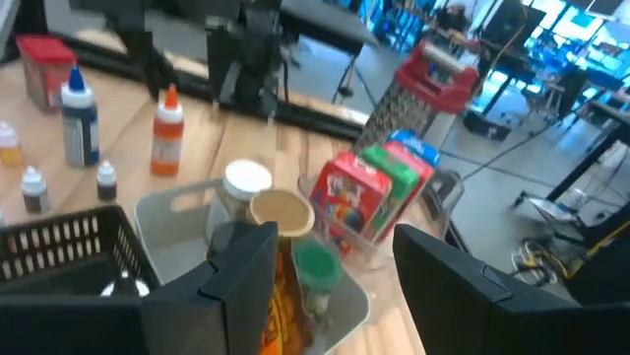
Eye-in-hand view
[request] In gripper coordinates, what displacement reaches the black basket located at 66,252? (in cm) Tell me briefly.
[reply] Shift 23.2 cm left, 10.5 cm down and 14.6 cm forward.
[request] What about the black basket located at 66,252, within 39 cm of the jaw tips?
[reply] yes
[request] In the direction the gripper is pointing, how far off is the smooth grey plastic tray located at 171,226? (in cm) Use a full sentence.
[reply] The forward offset of the smooth grey plastic tray located at 171,226 from the gripper's fingertips along the approach axis is 18.6 cm.
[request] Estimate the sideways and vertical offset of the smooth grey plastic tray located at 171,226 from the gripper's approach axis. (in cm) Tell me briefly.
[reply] Move the gripper 15.3 cm left and 10.0 cm down.
